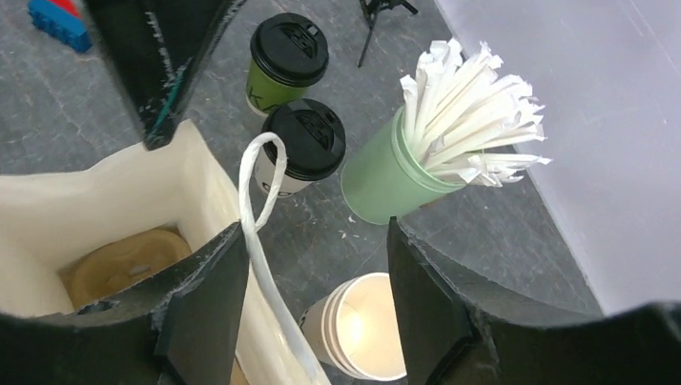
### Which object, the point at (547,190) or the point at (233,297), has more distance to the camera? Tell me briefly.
Farther: the point at (547,190)

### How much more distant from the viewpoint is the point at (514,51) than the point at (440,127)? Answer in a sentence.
It's 0.274m farther away.

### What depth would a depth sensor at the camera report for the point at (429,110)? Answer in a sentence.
Its depth is about 0.411m.

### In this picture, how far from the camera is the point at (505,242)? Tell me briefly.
0.640m, roughly.

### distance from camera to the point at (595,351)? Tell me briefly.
Somewhere near 0.043m.

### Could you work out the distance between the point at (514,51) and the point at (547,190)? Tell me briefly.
Straight line: 0.240m.

